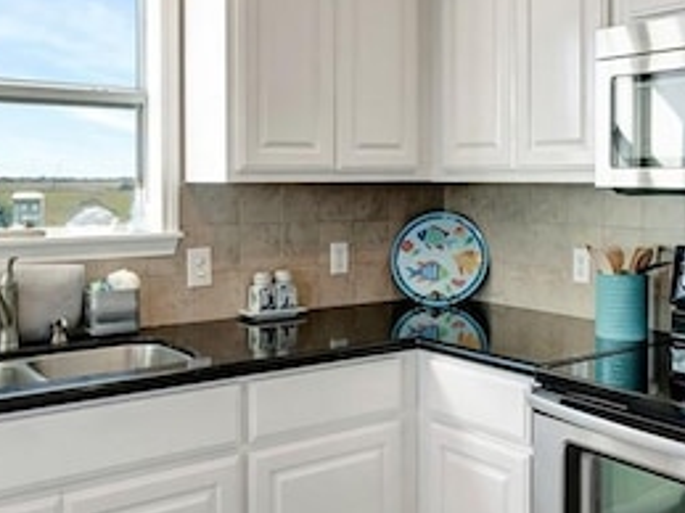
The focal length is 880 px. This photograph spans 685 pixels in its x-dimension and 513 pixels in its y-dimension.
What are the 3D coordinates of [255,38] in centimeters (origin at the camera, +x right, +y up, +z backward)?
(-24, 63, -263)

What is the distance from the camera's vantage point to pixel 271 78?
2661mm

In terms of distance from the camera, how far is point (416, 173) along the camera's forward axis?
292 cm

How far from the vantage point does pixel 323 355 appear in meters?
2.36

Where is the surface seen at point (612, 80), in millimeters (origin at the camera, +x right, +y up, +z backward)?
(683, 443, -2148)

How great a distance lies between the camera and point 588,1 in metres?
2.32

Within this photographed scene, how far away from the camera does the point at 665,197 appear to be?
2471mm

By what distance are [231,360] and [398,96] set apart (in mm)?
1084

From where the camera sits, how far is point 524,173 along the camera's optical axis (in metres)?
2.58

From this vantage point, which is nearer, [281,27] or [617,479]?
[617,479]

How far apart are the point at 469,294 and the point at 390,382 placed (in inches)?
29.1

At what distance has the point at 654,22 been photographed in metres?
2.02

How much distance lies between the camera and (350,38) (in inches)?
109

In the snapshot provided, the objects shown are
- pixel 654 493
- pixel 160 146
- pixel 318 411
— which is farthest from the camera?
pixel 160 146

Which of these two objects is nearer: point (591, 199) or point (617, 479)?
point (617, 479)

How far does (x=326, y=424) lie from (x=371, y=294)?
0.91 meters

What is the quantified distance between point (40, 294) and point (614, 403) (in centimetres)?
160

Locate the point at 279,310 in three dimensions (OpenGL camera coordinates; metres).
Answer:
(-0.19, -0.18, -2.92)

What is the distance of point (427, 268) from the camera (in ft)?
10.5

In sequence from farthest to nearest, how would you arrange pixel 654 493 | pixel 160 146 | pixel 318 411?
1. pixel 160 146
2. pixel 318 411
3. pixel 654 493

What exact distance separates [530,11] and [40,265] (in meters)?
1.56

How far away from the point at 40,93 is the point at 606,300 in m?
1.74

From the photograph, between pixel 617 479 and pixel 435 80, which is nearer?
pixel 617 479
